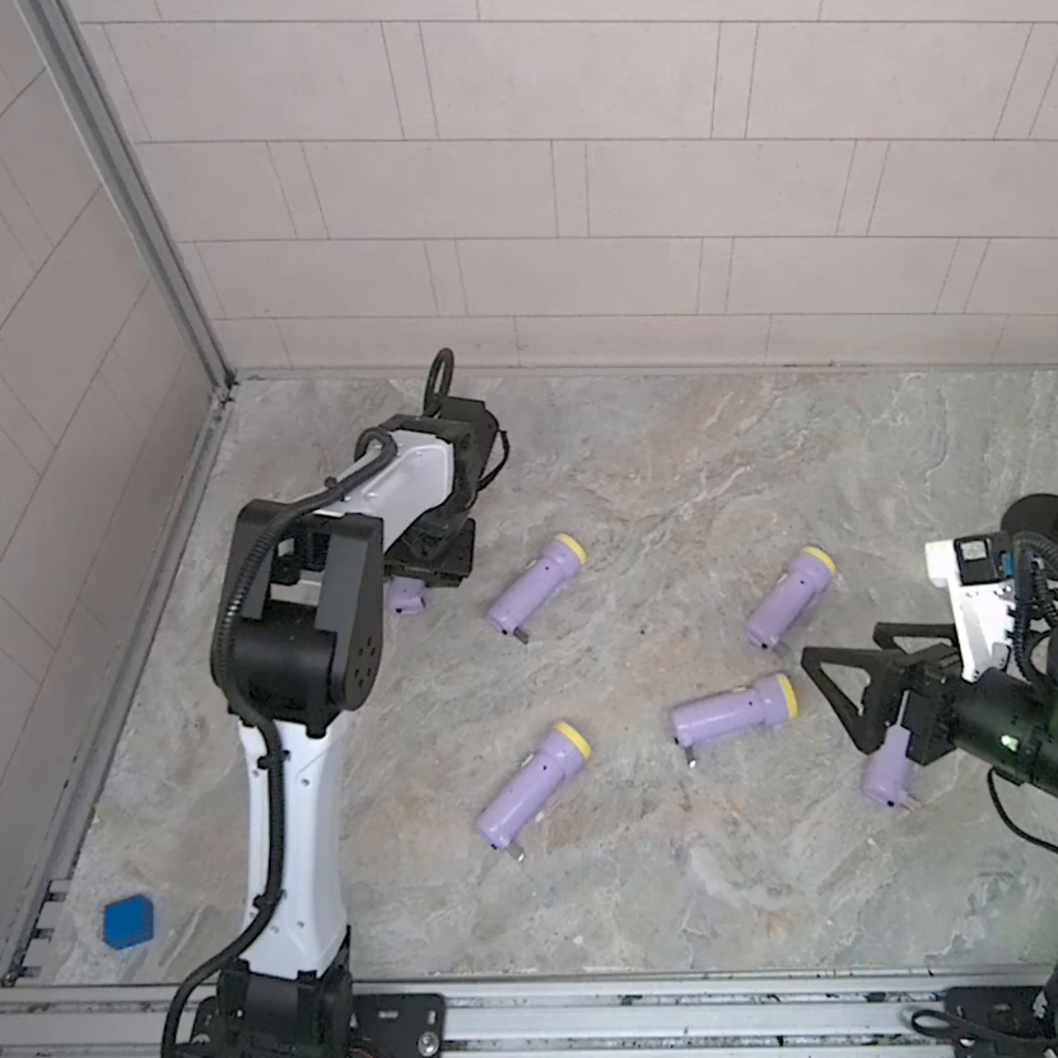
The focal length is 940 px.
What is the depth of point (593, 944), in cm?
78.6
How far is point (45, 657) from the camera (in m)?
0.894
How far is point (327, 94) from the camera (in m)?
0.959
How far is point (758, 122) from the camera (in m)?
0.988
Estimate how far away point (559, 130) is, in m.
1.002
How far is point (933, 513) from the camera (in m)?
1.071
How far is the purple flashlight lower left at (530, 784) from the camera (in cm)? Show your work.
Real size ≈ 12.4 cm
Edge pixels: (479, 835), (582, 732)
Apparent size = √((582 - 479)² + (835 - 732)²) = 146 px
Distance = focal length · real size / apparent size = 940 · 12.4 / 146 = 79.8 cm
